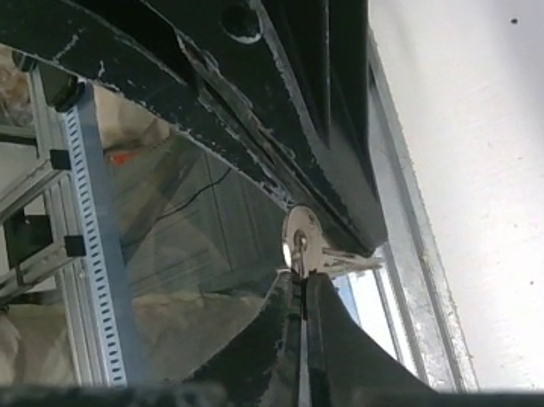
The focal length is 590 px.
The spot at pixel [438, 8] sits 444 millimetres from the camera.
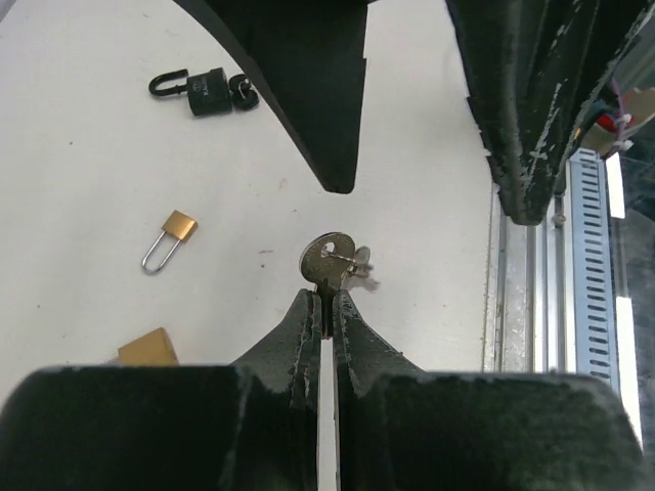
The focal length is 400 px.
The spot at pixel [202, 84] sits 486 millimetres from the camera.
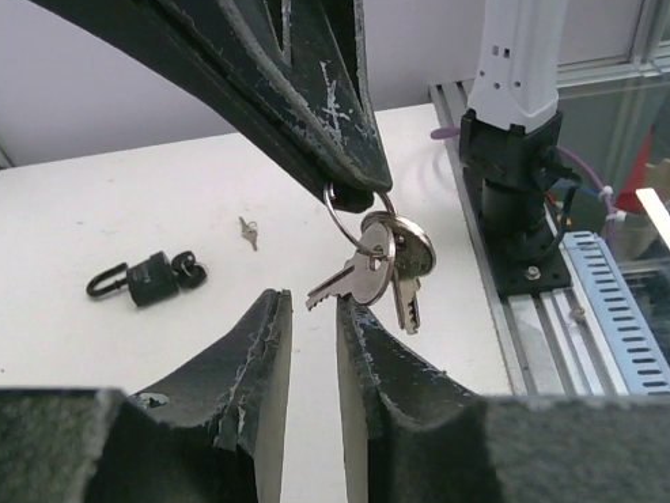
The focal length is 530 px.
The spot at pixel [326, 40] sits 137 millimetres from the camera.
